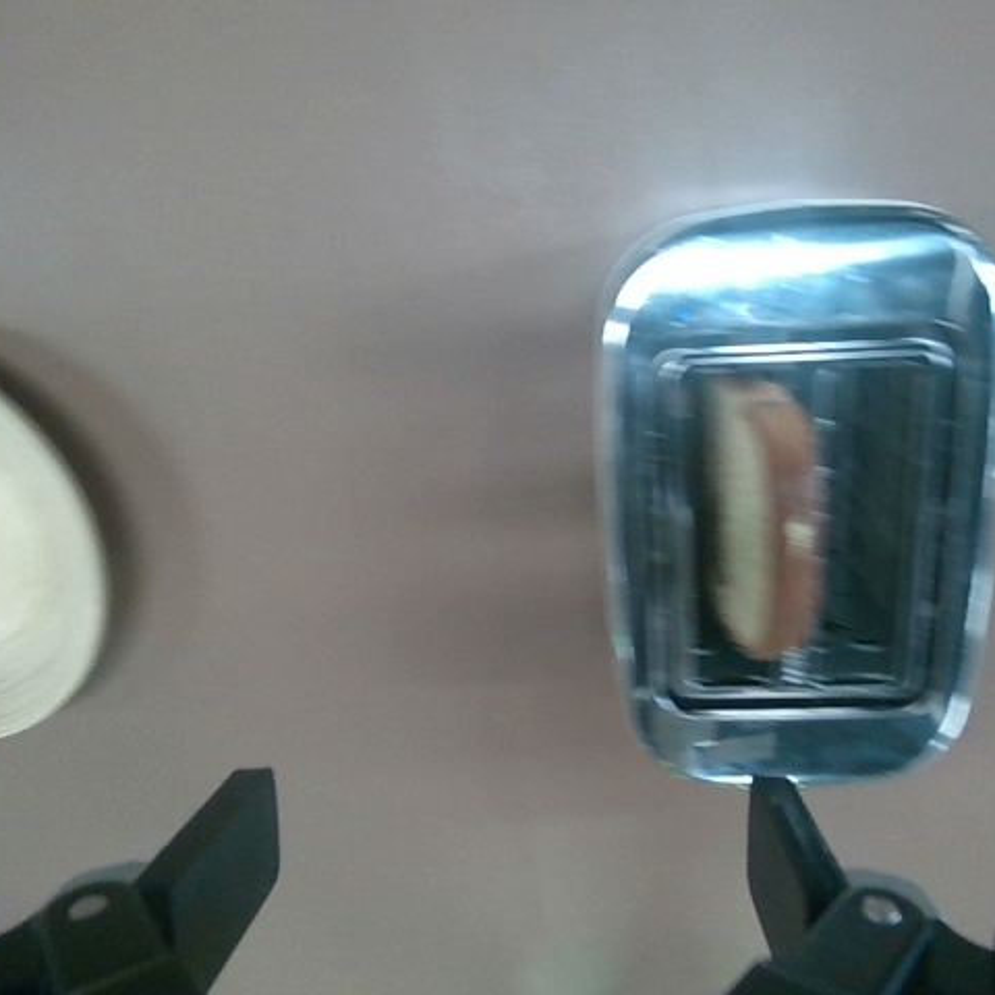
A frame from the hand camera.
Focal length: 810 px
the bread @ (x=761, y=481) horizontal offset from tool tip (inches): 3.0 right
required vertical TCP shift to the bread @ (x=761, y=481), wrist frame (inches): 2.1 up
the bread @ (x=761, y=481) depth (from camera) (inches): 11.1
